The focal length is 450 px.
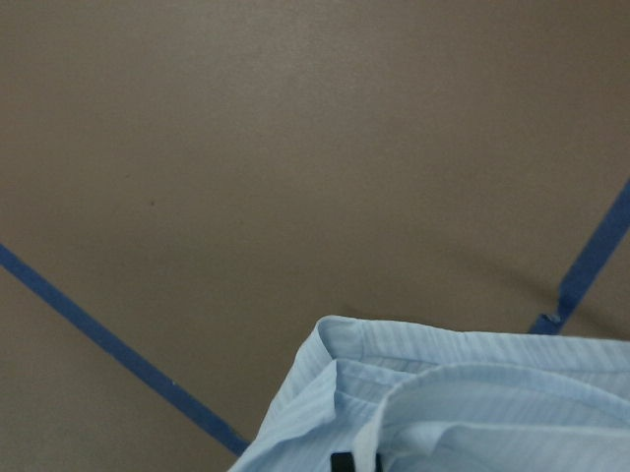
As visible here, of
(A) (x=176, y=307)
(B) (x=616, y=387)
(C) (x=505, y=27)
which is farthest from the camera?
(A) (x=176, y=307)

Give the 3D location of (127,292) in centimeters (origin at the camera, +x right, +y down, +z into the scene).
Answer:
(-9.7, 3.0, 23.5)

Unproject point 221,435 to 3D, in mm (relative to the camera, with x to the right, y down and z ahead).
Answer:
(-45, 96, 218)

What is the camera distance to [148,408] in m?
0.229

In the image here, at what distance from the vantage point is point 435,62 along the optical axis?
201 mm

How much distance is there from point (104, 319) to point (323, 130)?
149 millimetres

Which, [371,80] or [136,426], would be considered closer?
[371,80]

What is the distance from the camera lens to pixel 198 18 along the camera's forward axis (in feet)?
0.766

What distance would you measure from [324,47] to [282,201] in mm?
75

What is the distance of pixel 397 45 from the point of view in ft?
0.676

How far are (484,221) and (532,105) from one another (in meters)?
0.052

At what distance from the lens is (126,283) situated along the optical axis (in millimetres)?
235

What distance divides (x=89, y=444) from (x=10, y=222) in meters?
0.130

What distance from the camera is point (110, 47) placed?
0.246 metres

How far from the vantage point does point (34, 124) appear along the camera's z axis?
0.838ft

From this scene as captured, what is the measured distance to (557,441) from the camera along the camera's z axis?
0.167m

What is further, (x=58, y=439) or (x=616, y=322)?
(x=58, y=439)

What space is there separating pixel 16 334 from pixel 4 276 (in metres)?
0.033

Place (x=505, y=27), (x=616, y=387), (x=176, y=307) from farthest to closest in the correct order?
(x=176, y=307), (x=505, y=27), (x=616, y=387)

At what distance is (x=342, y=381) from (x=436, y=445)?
4.3 centimetres

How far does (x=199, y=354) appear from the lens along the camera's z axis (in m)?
0.223

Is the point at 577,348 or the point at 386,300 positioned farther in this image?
the point at 386,300

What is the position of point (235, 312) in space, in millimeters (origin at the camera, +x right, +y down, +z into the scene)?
(-39, 38, 220)
